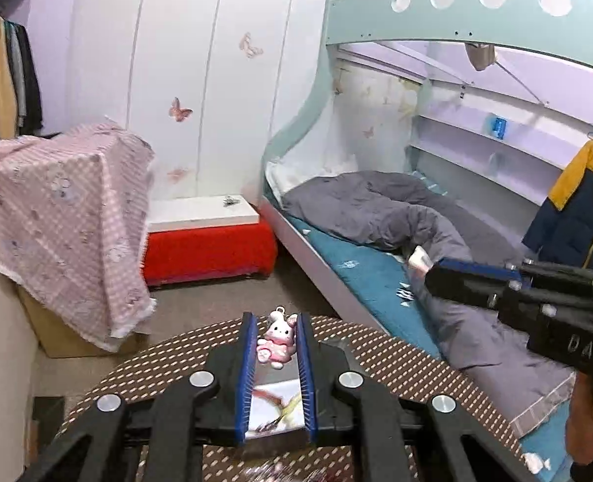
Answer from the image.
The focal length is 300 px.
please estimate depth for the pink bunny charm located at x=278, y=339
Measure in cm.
12.4 cm
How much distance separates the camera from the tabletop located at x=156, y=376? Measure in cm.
30.9 cm
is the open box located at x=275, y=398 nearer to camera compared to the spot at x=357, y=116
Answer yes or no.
yes
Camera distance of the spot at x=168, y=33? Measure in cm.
114.2 cm
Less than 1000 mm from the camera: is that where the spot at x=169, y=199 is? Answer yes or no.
no
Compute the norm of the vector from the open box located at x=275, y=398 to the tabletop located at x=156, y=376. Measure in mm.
143 mm
